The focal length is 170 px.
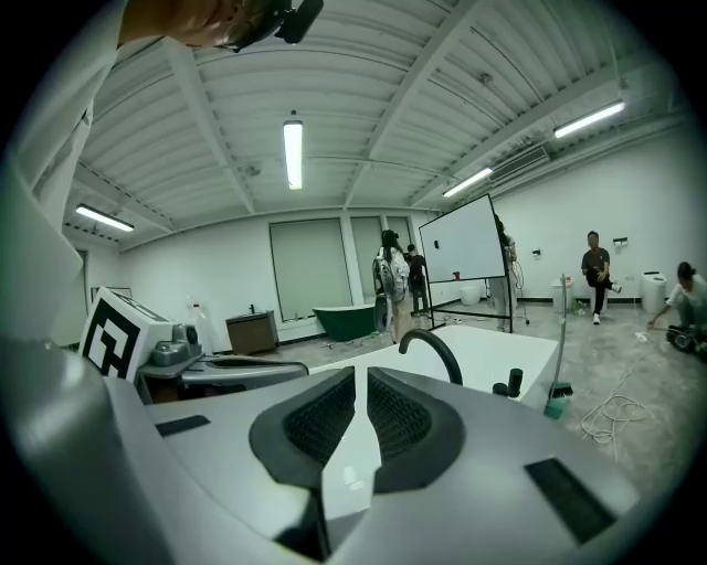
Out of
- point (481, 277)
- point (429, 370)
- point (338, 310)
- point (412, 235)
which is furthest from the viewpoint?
point (412, 235)

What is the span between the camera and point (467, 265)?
85.79 inches

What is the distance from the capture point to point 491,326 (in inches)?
110.89

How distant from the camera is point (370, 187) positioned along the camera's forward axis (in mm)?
3929

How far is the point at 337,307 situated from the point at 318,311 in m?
0.68

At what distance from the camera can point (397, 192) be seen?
4286 millimetres

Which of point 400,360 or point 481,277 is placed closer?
point 400,360

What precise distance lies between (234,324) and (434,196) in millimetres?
6343

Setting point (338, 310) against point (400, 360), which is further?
point (338, 310)

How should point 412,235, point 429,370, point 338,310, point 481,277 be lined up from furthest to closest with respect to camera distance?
point 412,235, point 338,310, point 481,277, point 429,370

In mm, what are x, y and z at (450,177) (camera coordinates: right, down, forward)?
(2224, -2449, 3235)

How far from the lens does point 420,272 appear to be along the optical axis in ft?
13.88

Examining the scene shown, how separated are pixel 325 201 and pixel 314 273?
76.80 inches

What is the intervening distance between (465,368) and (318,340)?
357.8 centimetres

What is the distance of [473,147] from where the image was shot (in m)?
2.42

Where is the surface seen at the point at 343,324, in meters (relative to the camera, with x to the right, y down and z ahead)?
(-0.273, 0.982, 3.689)

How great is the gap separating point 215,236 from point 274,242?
1656 mm

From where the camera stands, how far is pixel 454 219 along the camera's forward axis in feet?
7.44

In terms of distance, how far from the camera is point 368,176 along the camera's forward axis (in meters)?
3.47

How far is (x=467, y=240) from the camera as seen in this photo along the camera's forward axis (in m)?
2.12

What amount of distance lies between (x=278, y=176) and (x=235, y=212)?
64.34 inches

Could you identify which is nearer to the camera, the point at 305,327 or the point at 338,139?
the point at 338,139

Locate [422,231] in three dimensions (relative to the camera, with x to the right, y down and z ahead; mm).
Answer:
(1274, -953, 2968)
